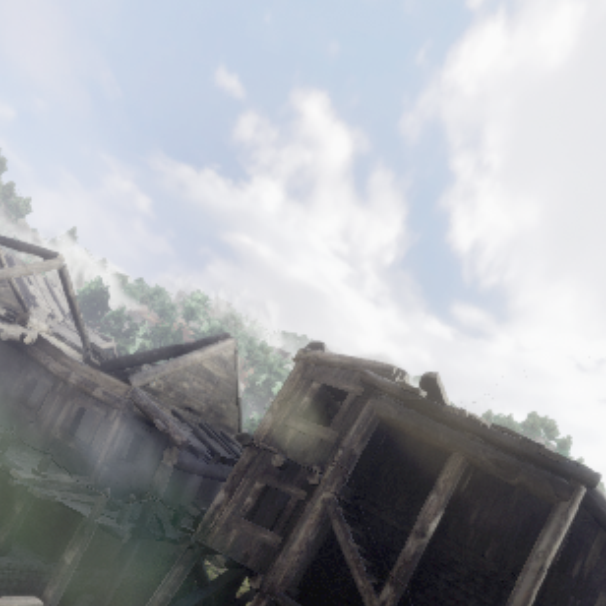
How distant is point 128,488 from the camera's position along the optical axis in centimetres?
1883

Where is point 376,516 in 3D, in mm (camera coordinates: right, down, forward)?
(1916, 5517, 15784)

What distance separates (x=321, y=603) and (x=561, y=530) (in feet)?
19.6

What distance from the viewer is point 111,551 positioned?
18956 millimetres

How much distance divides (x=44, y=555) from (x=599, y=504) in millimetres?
14561

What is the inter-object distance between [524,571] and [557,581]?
2350 mm

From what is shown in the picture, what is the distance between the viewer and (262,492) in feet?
48.5

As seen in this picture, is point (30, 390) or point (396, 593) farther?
point (30, 390)

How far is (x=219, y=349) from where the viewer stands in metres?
21.6

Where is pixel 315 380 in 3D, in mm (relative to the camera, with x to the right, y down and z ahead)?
(300, 1994, 15623)

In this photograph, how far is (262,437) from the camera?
1529cm

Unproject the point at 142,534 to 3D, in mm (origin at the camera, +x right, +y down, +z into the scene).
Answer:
(-4332, 6298, 15954)

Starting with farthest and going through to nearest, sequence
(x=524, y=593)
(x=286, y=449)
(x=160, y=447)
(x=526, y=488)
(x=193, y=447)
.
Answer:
(x=160, y=447), (x=193, y=447), (x=286, y=449), (x=526, y=488), (x=524, y=593)

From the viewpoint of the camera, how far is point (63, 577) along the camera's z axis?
44.7ft

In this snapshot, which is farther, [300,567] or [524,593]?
[300,567]

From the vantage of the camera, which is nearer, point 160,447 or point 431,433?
point 431,433

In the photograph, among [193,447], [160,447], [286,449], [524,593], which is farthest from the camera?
[160,447]

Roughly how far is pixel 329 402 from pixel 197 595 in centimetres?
669

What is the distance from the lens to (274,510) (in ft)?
60.1

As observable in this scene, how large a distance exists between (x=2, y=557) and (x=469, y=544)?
1169 cm

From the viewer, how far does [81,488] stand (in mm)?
16249

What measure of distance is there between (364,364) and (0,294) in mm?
21547

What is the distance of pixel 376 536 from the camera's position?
51.2ft
